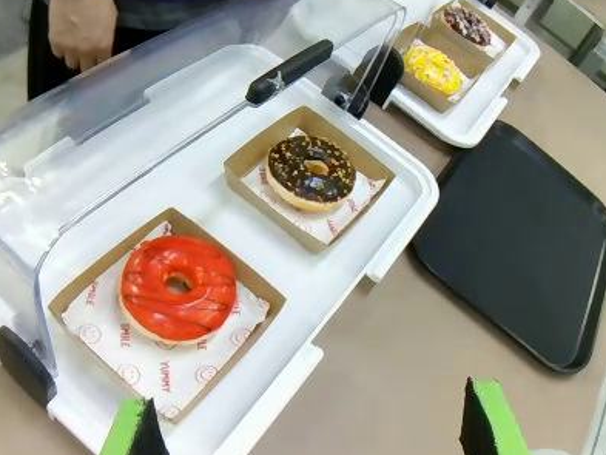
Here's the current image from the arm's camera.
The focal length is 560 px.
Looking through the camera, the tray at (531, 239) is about 66.7 centimeters away.
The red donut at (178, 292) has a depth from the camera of 43.3 centimeters.
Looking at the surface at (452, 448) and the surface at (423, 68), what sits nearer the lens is the surface at (452, 448).
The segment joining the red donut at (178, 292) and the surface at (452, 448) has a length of 27.9 centimeters.
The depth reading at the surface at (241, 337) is 45.1 centimeters.
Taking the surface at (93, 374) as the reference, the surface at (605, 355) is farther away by 21.1 centimeters.
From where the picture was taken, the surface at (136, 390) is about 39.4 centimeters away.
